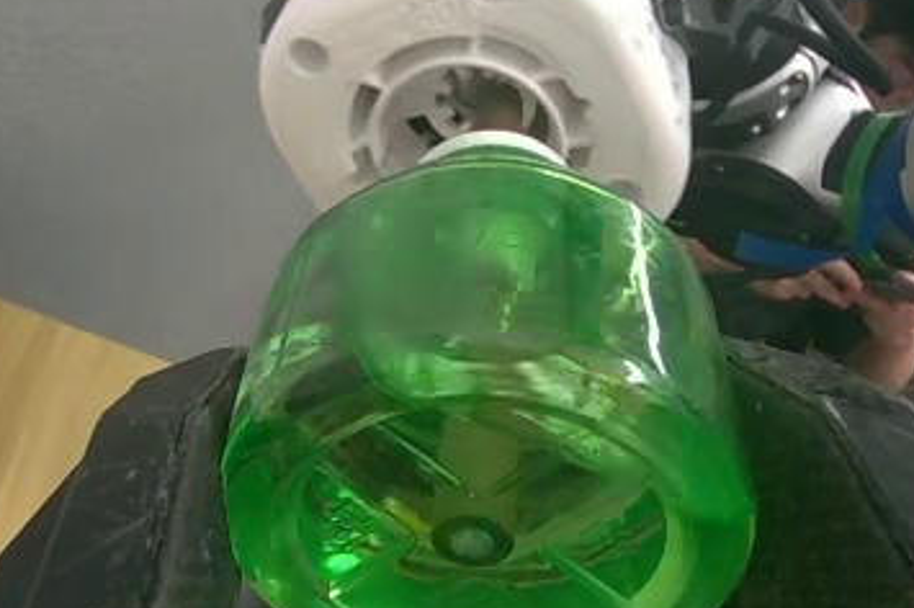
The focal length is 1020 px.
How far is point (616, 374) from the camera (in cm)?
7.5
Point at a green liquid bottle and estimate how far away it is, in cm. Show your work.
Location: (482, 470)
Edges: (224, 474), (723, 372)
Apparent size = √((723 - 224)² + (474 - 372)²) = 509 px
Real size ≈ 4.1 cm
Distance from the camera = focal length × real size / apparent size = 1020 × 4.1 / 509 = 8.2 cm
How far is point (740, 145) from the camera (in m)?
0.36
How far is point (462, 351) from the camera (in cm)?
7.6
